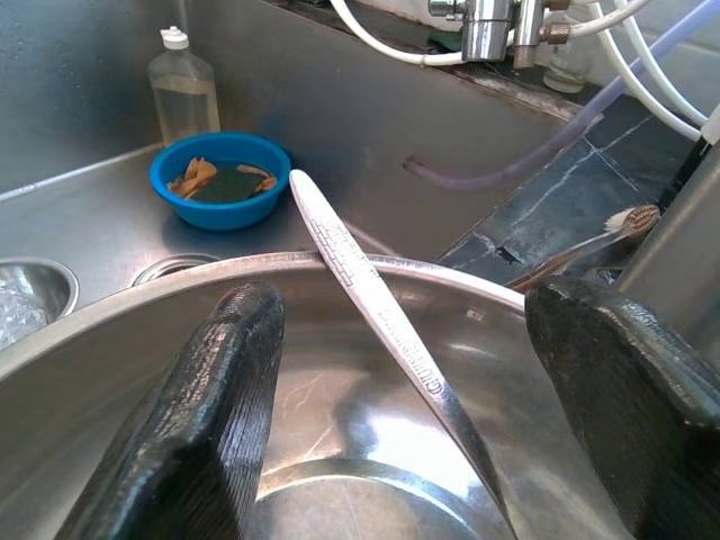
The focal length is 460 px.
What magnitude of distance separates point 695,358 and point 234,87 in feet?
2.062

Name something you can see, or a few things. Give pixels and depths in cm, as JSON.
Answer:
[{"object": "long silver utensil handle", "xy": [366, 270], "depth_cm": 13.1}]

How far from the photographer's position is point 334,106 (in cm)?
49.6

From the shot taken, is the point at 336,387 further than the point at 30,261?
No

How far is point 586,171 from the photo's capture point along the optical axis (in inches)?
10.38

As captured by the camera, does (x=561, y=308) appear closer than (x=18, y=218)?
Yes

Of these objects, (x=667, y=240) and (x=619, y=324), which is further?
(x=667, y=240)

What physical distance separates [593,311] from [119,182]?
63.1 centimetres

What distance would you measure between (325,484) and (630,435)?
0.087m

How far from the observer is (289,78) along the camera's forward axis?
0.523m

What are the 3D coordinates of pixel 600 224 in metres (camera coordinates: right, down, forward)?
(0.119, -0.019, 0.223)

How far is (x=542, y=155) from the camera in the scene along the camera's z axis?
1.193ft

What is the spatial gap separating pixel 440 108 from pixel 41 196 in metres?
0.483

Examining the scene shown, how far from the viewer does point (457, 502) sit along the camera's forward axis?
0.126 meters

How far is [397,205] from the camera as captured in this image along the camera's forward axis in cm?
50.3

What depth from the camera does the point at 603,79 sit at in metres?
0.353

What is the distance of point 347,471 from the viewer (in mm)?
130

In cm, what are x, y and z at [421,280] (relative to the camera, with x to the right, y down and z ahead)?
(1.9, 0.5, 13.9)
